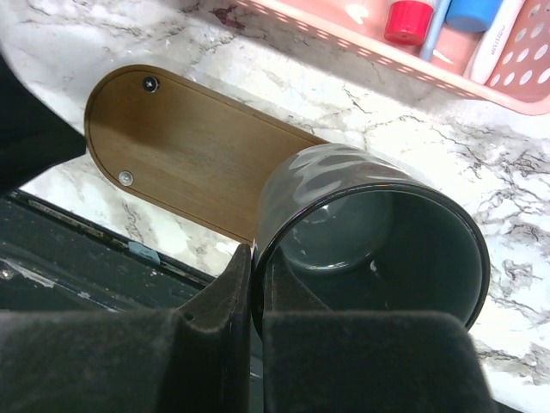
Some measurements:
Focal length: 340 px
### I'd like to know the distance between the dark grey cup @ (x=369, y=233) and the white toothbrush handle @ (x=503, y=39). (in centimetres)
16.1 cm

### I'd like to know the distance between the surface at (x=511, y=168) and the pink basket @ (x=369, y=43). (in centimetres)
17.1 cm

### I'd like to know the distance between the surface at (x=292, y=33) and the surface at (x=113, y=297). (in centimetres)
29.4 cm

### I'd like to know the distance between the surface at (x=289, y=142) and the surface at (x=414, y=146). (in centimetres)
10.2 cm

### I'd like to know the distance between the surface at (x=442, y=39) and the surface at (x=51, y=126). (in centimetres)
26.5 cm

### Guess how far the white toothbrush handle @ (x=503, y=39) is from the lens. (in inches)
8.7 in

